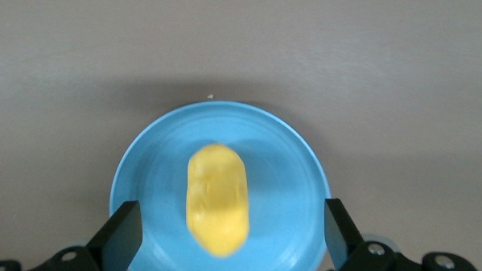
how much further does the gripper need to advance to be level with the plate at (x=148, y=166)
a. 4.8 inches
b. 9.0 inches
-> a
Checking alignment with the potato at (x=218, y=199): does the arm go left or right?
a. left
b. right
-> a
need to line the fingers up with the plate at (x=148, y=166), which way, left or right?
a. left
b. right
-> a
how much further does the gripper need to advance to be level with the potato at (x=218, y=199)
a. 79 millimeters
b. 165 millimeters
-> a
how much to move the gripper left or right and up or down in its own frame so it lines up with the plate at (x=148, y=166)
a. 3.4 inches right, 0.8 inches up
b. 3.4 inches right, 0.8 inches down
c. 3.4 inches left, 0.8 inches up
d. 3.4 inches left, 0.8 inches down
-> d
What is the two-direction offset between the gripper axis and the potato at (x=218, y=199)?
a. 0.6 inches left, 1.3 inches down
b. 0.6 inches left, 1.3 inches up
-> a
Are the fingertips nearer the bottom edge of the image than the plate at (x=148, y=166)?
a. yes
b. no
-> a
